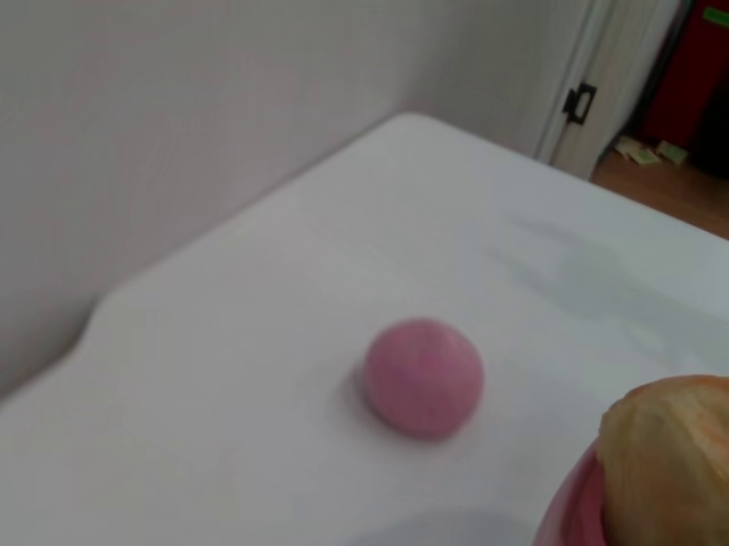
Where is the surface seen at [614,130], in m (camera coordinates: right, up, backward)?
(0.840, 0.475, -2.281)

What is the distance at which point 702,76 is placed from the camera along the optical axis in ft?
7.48

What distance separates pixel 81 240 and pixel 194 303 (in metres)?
0.08

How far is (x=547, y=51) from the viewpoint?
1.08 m

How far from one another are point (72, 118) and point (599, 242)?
39.1 centimetres

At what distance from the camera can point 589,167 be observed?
2.21 meters

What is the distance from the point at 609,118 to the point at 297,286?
75.09 inches

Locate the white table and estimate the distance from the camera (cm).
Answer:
[228, 375], 38.8 cm

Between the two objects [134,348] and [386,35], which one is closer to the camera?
[134,348]

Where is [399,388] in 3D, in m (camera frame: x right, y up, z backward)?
(0.022, -0.059, -0.360)

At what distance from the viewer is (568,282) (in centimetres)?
50.2

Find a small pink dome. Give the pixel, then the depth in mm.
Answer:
(424, 375), 355 mm

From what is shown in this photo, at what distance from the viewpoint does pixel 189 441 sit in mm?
351

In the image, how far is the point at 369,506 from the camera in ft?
1.11

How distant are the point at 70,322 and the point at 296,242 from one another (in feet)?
0.52

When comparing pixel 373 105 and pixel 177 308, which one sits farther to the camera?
pixel 373 105

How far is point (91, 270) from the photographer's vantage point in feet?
1.32

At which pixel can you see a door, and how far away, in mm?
(621, 67), 2023 mm

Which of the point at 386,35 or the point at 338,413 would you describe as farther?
the point at 386,35

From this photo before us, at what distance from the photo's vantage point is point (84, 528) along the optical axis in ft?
1.01
